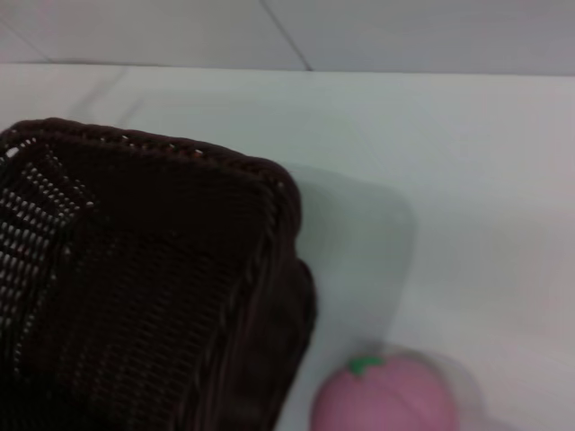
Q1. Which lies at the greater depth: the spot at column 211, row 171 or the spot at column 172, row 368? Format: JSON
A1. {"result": "spot at column 172, row 368"}

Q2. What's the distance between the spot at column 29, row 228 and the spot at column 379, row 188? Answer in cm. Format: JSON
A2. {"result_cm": 29.9}

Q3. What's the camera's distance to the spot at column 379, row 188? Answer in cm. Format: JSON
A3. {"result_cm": 39.6}

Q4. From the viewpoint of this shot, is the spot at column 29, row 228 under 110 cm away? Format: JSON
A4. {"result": true}

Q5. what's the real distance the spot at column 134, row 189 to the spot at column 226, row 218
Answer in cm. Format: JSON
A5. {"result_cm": 8.7}

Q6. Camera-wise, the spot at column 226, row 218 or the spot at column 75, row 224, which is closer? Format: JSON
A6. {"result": "spot at column 226, row 218"}

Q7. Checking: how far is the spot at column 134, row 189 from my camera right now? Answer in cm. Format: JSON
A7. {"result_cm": 40.6}

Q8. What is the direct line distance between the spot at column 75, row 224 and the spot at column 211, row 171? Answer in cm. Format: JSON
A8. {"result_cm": 22.5}

